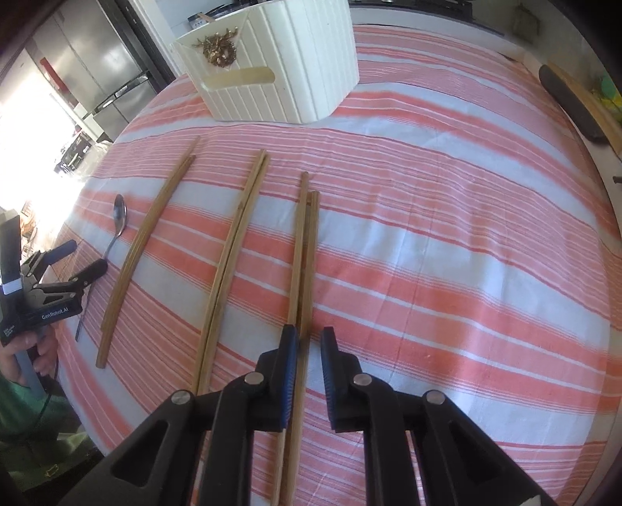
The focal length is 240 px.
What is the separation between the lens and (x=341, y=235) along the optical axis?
0.146 meters

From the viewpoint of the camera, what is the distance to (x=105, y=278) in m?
0.187

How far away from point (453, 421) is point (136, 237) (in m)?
0.267

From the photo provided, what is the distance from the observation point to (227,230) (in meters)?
0.167

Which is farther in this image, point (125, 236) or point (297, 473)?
point (125, 236)

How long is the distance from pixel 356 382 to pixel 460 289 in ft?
0.288

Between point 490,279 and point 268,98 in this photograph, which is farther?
point 268,98

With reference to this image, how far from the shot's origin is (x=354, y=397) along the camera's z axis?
0.073 m

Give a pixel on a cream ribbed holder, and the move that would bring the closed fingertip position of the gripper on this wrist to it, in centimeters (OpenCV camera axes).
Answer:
[279,78], offset (-2.3, -19.2, 1.9)

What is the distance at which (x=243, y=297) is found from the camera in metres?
0.145

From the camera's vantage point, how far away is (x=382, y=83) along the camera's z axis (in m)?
0.199

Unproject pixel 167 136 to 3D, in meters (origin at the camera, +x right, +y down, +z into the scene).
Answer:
(-0.195, -0.184, 0.254)

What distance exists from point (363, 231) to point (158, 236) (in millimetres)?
172

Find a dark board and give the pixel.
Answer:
(572, 105)

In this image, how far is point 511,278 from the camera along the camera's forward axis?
110 mm

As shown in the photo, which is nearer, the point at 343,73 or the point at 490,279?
the point at 490,279

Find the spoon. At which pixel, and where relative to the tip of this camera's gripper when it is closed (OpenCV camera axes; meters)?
[117,218], offset (-0.221, -0.096, 0.080)

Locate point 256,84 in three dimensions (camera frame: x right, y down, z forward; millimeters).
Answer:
(-45, -165, 163)

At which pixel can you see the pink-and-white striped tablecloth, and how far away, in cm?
[466,253], 12.3 cm

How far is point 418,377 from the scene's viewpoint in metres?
0.107

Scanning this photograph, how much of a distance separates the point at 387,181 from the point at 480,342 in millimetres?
121
